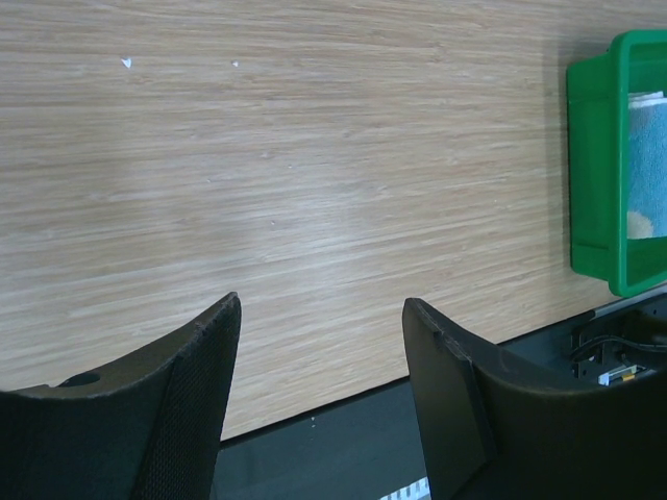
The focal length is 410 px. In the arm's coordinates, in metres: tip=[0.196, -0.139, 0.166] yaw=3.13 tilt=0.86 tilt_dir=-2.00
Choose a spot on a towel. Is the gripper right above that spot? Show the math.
Towel: pixel (647, 197)
Where the gripper would land: (233, 256)
Error right in the picture ≈ 0.401 m
Error up in the picture ≈ 0.045 m
Picture right, in the arm's axes = (cos(yaw), sin(yaw)) = (cos(3.13), sin(3.13)) = (-1.000, 0.012)
Picture up, in the arm's axes = (-sin(yaw), cos(yaw)) = (-0.012, -1.000)
Move = error right · picture right + error up · picture up = 0.401 · (-1.000, 0.012) + 0.045 · (-0.012, -1.000) = (-0.402, -0.040) m
Goal = tip + move = (0.196, -0.139) + (-0.402, -0.040) = (-0.206, -0.179) m
Distance to move = √((-0.402)² + (-0.040)²) = 0.404 m
Lined up (within 0.02 m)? 0.404 ≥ 0.02, so no
